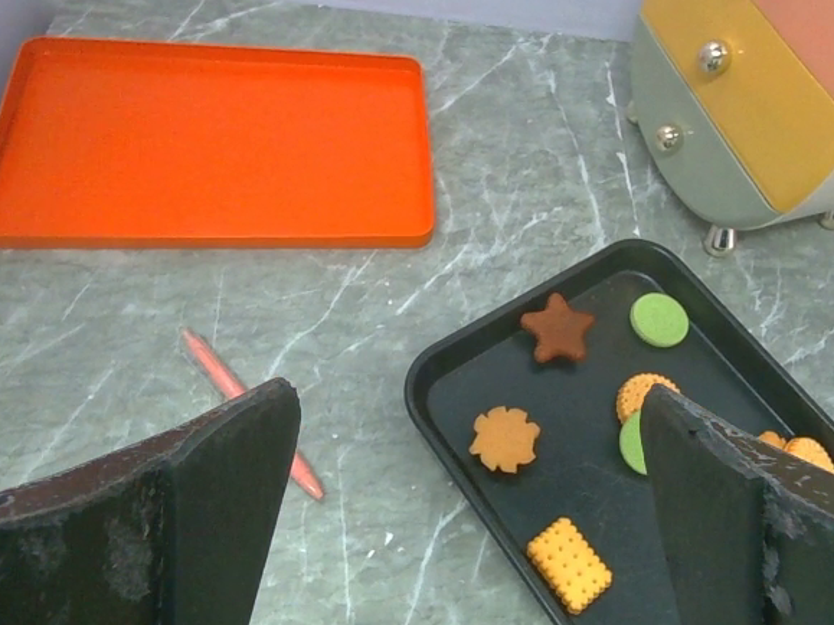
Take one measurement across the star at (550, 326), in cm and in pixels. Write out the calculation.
Actual size ≈ 4.9 cm
Edge pixels: (523, 328), (592, 325)
Size in the image = sqrt((592 - 523)^2 + (328 - 325)^2) = 69 px
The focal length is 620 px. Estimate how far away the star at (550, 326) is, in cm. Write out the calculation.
Distance from the camera = focal length * actual size / size in the image = 620 * 4.9 / 69 = 44.0 cm
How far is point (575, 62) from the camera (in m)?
0.613
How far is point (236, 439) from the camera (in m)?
0.113
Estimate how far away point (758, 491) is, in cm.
8.3
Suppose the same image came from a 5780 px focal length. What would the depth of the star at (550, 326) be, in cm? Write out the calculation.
Distance from the camera = focal length * actual size / size in the image = 5780 * 4.9 / 69 = 410.5 cm
